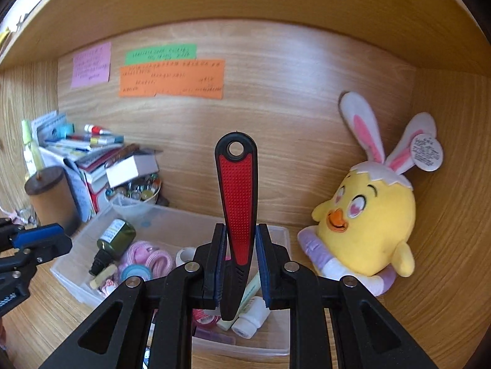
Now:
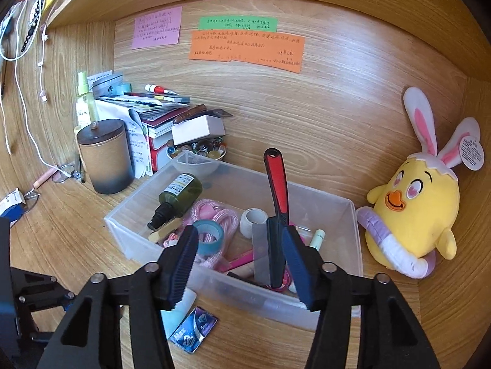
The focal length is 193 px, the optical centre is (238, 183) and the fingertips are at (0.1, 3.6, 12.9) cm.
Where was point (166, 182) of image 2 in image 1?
[103, 229]
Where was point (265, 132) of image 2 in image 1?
[195, 164]
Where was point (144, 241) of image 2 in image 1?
[81, 291]
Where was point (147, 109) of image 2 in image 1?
[81, 155]
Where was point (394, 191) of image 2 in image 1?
[336, 209]
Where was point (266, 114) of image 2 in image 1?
[195, 146]
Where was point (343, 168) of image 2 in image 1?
[281, 190]
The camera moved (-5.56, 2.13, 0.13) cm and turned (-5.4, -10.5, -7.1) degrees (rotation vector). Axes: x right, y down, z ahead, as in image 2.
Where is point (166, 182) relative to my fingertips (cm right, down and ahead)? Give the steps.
Same point in image 1: (103, 229)
Lens distortion: too large to triangulate
Estimated depth ≈ 25.3 cm
Right of the camera ≈ -10.0 cm
Down from the camera ≈ -0.1 cm
Offset = (right, down, depth) - fingertips = (-10.0, -0.1, 25.3) - (0.1, 3.6, 12.9) = (-10.1, -3.7, 12.4) cm
Would the fingertips close on that exact spot? no
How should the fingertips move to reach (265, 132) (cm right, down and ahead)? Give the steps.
Same point in image 1: (195, 164)
Lens distortion: small
Corrected for the turn = (195, 164) rotated by (5.4, 10.5, 7.1) degrees = (234, 143)
Disparity in x = 234 - 265 = -31 px
Pixels from centre = 234 - 238 = -4 px
Depth = (focal length × move right - pixels from centre × move ahead) / disparity = (193 × (-5.56) - (-4) × 0.13) / (-31) = (-1073.08 - (-0.52)) / (-31) = -1072.56 / (-31) = 34.6 cm
Right of the camera ≈ 4.9 cm
Down from the camera ≈ -9.4 cm
Offset = (right, down, depth) - fingertips = (4.9, -9.4, 34.6) - (0.1, 3.6, 12.9) = (4.8, -13.0, 21.7) cm
Would the fingertips close on that exact spot? no
